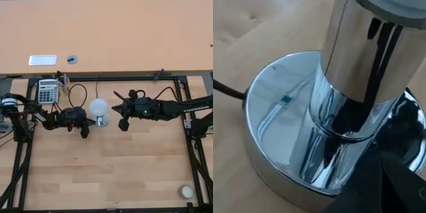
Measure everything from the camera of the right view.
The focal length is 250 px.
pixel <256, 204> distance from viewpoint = 113 mm
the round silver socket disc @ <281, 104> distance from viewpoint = 130 mm
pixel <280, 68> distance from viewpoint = 146 mm
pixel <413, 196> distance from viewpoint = 64 mm
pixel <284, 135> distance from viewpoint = 118 mm
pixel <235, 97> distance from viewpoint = 144 mm
